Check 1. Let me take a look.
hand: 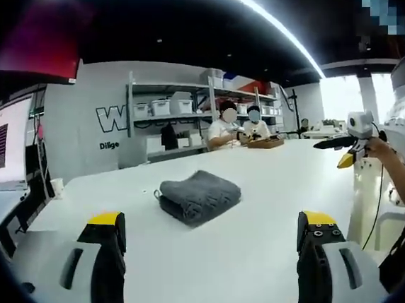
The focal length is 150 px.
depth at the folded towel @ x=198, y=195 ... 34cm
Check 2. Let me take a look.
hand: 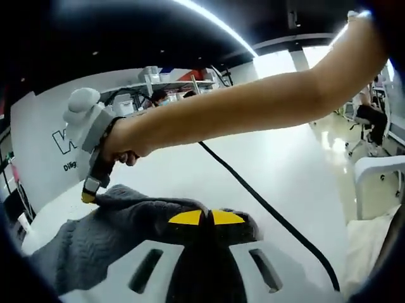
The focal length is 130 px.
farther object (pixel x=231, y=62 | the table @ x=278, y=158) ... pixel x=231, y=62
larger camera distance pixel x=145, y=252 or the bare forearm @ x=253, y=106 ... the bare forearm @ x=253, y=106
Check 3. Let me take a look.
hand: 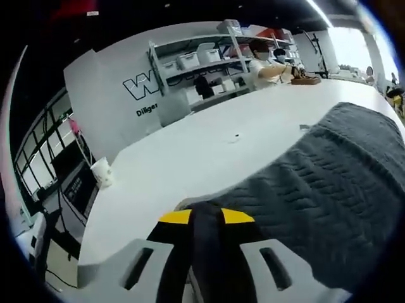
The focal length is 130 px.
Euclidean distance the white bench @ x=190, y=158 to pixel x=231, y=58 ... 284cm
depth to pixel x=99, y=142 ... 185cm
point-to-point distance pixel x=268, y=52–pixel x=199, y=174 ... 168cm
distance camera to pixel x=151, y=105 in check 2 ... 263cm
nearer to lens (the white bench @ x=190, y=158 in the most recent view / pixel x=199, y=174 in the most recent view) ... pixel x=199, y=174 in the most recent view
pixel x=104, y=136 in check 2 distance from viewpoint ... 14cm
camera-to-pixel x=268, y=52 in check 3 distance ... 113cm
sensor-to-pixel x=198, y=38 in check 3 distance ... 165cm
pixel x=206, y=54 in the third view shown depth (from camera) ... 172cm
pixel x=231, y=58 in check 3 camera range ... 229cm
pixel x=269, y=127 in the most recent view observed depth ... 33cm
